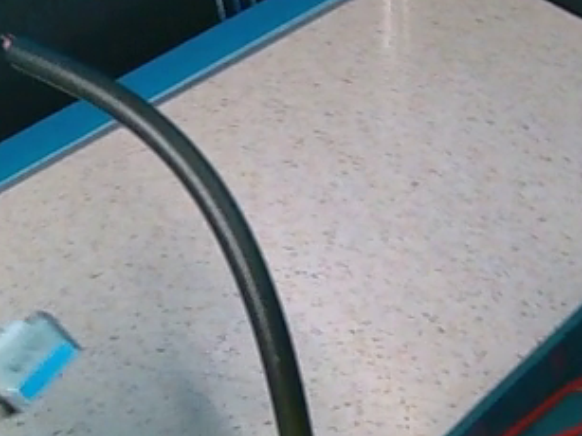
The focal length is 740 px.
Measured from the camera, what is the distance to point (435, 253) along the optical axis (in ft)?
1.671

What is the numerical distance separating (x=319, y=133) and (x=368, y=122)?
0.134 ft

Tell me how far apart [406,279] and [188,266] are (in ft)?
0.504

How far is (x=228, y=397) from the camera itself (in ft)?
1.486

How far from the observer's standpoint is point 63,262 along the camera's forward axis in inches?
21.48

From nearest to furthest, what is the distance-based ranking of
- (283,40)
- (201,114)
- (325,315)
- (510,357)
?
(510,357) < (325,315) < (201,114) < (283,40)

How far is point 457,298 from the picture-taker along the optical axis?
18.96 inches

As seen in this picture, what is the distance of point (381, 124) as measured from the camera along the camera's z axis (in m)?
0.604

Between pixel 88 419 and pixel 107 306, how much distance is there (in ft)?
0.286

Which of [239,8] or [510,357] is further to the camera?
[239,8]

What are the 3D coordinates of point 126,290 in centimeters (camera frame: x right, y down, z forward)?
(-11.5, 5.2, 52.0)

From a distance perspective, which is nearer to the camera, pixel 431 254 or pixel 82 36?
pixel 431 254

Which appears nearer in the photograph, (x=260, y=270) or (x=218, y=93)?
(x=260, y=270)

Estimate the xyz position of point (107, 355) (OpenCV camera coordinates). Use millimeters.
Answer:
(-121, 91, 485)

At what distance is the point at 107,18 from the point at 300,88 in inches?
7.13

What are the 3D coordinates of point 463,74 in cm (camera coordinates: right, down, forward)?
(14.5, -11.9, 63.2)

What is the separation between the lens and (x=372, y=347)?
465mm

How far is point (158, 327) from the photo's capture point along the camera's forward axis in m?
0.495

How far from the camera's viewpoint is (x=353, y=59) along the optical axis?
2.179 ft

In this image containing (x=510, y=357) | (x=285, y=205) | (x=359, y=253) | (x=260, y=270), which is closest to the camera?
(x=260, y=270)

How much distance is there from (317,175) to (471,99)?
5.76 inches

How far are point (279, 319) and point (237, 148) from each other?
53.3cm

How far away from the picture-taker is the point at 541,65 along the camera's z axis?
629 millimetres
